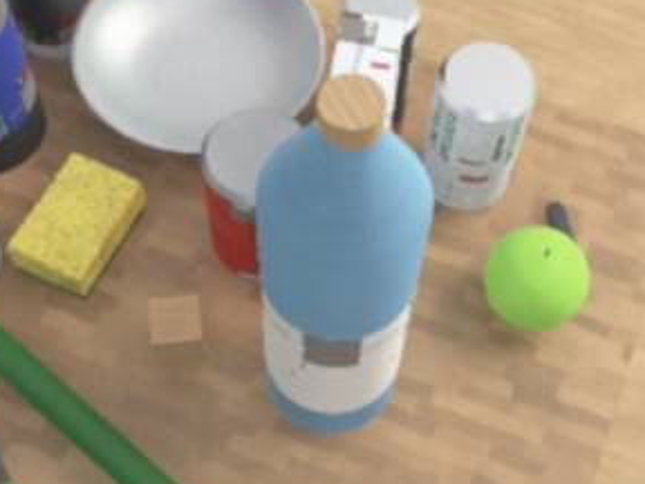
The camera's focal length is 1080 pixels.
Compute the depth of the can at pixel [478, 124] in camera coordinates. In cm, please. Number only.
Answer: 70.2
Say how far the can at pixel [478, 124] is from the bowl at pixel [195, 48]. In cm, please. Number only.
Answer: 26.8
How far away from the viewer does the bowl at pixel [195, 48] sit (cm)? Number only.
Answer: 86.3
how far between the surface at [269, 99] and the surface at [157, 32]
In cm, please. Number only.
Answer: 10.9
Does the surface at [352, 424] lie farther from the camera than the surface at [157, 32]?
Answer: No
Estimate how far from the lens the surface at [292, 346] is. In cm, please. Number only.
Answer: 60.8
